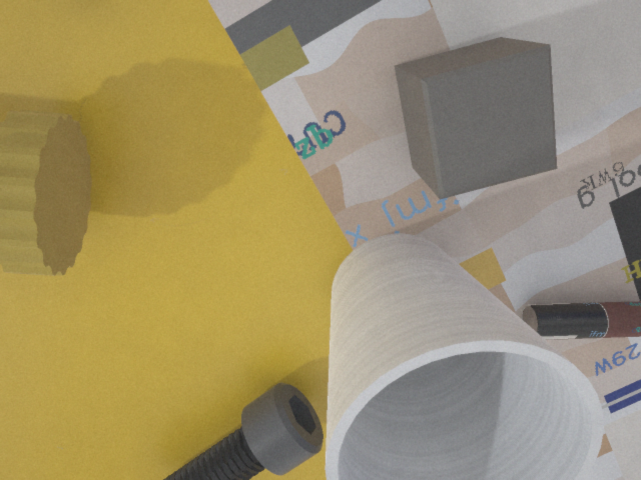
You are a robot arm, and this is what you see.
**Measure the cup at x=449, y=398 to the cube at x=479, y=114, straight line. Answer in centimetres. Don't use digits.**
ten centimetres

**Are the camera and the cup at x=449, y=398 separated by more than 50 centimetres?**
no

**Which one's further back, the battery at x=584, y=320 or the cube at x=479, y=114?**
the battery

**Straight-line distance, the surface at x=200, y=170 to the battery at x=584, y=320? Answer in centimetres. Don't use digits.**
sixteen centimetres

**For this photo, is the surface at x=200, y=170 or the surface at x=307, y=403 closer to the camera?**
the surface at x=200, y=170

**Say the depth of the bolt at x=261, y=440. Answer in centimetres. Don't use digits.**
twenty centimetres

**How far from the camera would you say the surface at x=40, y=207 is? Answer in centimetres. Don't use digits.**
fourteen centimetres

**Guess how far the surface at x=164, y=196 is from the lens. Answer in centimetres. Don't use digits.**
eighteen centimetres

